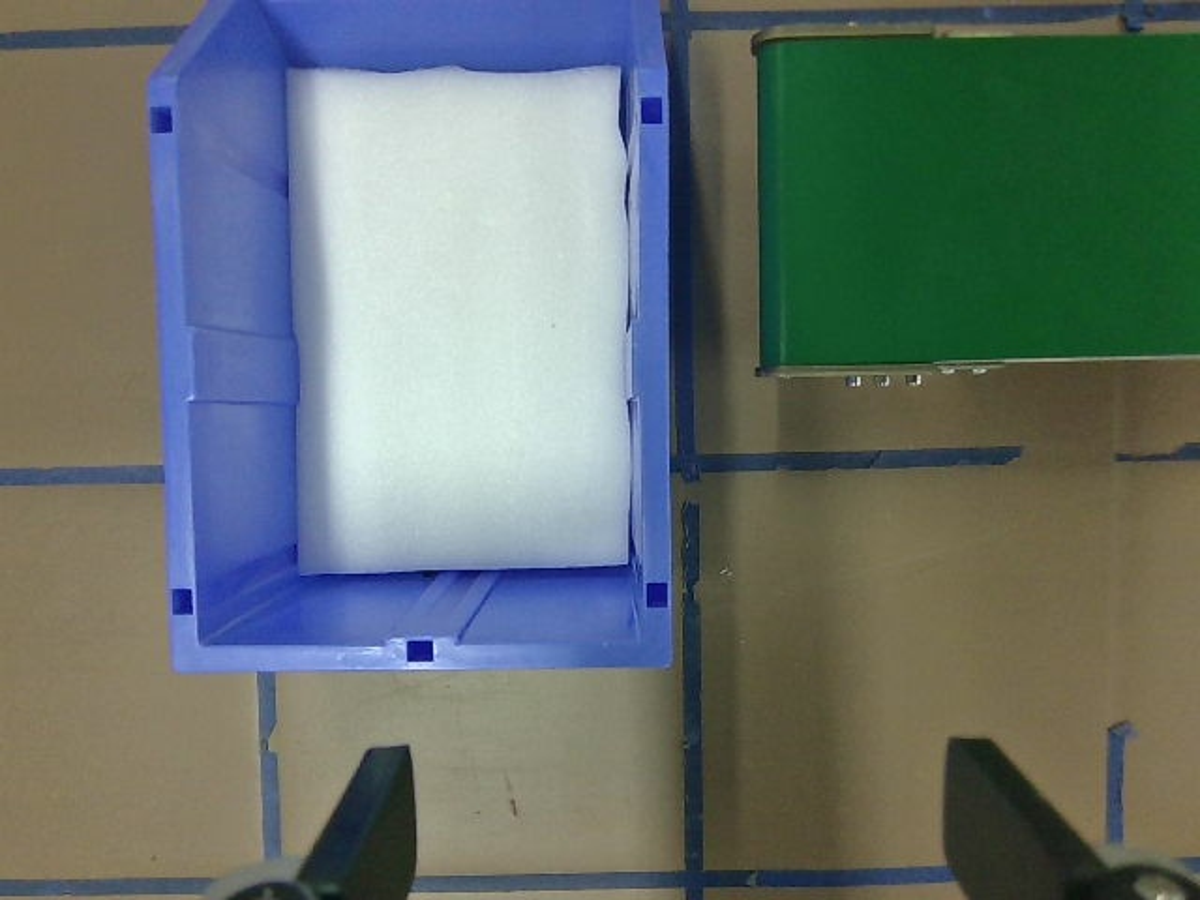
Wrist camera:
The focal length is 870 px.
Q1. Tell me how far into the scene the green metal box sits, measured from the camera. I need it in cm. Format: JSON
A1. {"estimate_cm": 40.0}

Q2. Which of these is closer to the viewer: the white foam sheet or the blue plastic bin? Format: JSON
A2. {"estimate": "blue plastic bin"}

